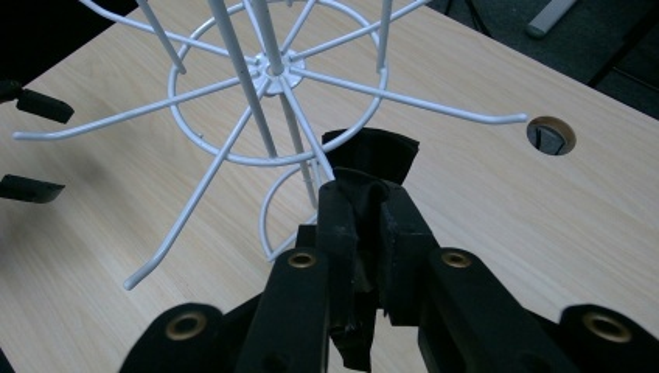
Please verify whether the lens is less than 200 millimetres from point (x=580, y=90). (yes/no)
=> no
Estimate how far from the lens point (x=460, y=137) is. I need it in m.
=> 0.364 metres from the camera.
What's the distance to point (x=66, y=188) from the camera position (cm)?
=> Depth: 37.8 centimetres.
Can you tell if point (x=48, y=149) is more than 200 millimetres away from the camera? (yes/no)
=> yes
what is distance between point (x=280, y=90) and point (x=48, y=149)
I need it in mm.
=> approx 402 millimetres
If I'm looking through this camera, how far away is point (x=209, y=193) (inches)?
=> Roughly 14.2 inches from the viewpoint.
